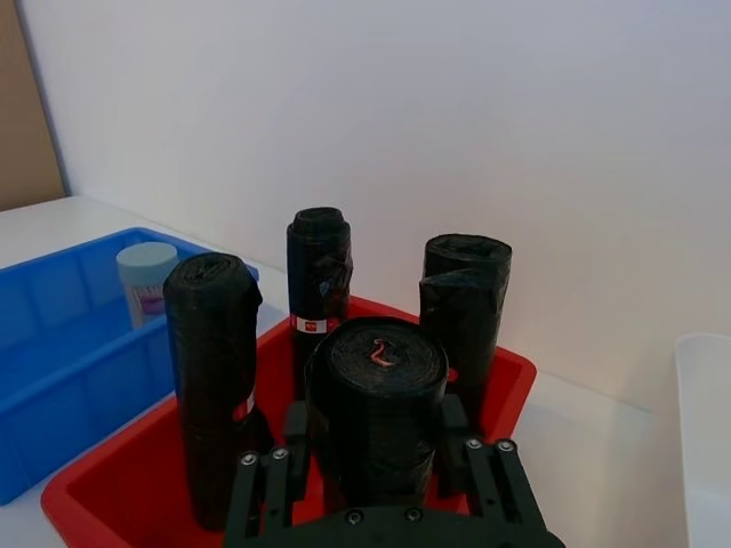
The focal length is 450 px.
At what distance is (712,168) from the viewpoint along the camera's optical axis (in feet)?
0.961

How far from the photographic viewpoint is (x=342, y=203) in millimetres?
466

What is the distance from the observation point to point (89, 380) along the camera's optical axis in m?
0.291

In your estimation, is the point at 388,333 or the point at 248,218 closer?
the point at 388,333

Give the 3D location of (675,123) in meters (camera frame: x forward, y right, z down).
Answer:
(0.295, 0.206, -0.100)

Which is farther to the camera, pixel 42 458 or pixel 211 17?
pixel 211 17

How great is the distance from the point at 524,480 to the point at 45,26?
2.627ft

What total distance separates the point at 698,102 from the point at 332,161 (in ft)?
0.972

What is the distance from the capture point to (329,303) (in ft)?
0.937

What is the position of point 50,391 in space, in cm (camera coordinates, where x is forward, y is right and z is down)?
(26.8, -18.8, 7.0)

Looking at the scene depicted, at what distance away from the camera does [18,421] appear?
0.840 ft

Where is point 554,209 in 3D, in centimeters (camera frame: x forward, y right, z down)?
(35.6, 15.1, -5.2)

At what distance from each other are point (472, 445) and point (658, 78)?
28.5cm

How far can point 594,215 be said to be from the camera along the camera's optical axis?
13.43 inches

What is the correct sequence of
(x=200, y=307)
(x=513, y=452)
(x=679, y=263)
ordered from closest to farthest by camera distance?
(x=513, y=452) → (x=200, y=307) → (x=679, y=263)

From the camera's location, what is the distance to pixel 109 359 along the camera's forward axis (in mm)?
299

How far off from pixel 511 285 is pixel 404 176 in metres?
0.138

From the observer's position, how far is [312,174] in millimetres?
472

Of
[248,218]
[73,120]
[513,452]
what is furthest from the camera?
[73,120]

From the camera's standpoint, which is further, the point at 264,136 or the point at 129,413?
the point at 264,136

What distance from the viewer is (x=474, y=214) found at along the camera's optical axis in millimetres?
393

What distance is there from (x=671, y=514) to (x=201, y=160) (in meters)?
0.550

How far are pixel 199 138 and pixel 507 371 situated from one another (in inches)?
17.41
